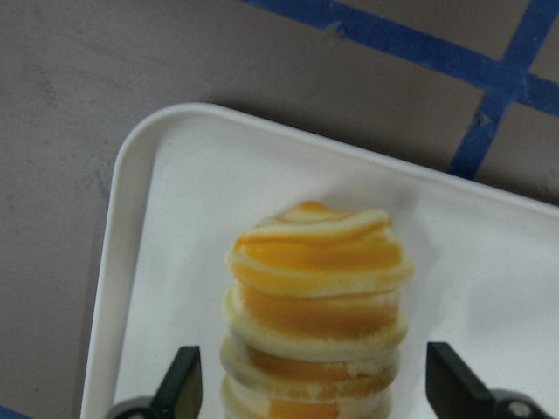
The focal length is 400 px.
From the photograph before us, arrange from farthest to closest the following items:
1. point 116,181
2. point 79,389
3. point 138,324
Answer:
1. point 79,389
2. point 138,324
3. point 116,181

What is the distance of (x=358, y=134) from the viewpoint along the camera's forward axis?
5.84 inches

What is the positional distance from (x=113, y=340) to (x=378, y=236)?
5.25 inches

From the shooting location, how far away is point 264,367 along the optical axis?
134 millimetres

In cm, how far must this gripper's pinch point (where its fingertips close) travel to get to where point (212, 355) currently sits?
5.1

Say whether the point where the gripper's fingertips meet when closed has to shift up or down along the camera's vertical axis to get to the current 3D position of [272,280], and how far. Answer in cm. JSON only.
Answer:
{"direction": "up", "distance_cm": 3.6}

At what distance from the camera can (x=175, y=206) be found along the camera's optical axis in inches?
6.50

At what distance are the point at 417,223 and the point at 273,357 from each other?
0.072 m

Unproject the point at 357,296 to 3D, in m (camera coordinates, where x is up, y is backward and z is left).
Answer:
(-0.029, -0.129, -0.023)

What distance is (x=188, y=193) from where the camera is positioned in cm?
16.3

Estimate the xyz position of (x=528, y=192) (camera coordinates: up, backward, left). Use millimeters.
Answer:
(5, -146, -89)

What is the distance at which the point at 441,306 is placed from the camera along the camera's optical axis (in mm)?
162

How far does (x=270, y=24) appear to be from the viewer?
14.1 cm

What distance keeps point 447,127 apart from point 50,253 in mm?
176

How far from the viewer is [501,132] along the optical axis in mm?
141

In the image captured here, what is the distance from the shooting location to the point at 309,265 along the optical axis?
12.8cm

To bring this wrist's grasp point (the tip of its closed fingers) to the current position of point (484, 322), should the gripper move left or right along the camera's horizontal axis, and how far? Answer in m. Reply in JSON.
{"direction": "right", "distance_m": 0.069}

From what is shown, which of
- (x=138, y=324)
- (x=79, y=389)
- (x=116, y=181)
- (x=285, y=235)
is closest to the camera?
(x=285, y=235)

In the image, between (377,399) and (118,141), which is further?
(118,141)

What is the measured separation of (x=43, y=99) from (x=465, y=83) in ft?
0.527

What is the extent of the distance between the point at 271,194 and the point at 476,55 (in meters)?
0.087

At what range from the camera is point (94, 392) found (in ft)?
0.626

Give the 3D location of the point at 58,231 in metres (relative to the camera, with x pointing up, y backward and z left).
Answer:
(-0.011, -0.179, 0.101)

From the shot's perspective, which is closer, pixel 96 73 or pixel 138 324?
pixel 96 73

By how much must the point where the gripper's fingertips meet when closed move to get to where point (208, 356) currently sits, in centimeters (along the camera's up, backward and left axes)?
(-0.9, -2.6, 4.6)

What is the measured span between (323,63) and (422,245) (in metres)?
0.078

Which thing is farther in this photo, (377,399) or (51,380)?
(51,380)
